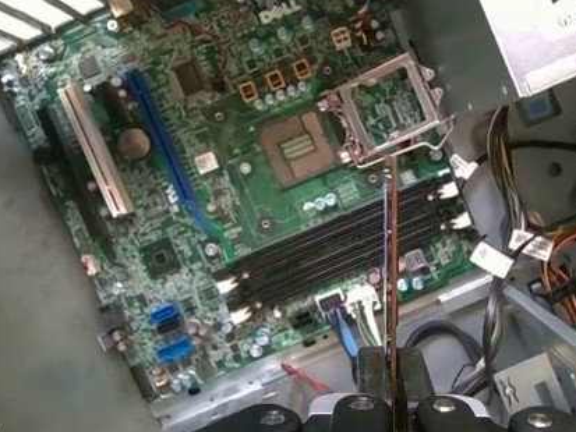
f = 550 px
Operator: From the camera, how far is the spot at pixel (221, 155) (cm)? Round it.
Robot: Somewhere near 36 cm.
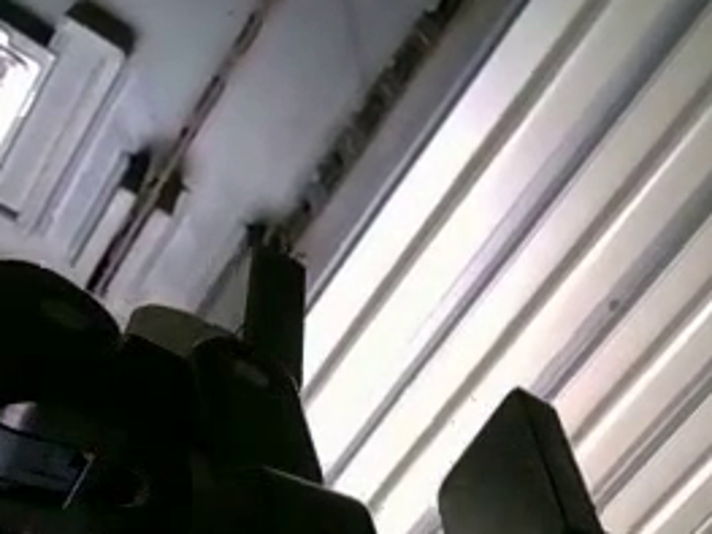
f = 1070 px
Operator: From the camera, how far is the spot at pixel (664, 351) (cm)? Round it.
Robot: Somewhere near 32 cm.
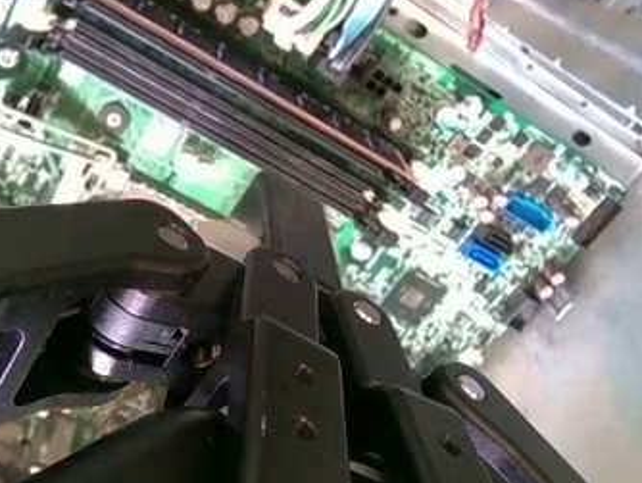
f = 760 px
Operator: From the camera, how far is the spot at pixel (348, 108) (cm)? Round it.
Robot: Somewhere near 29 cm.
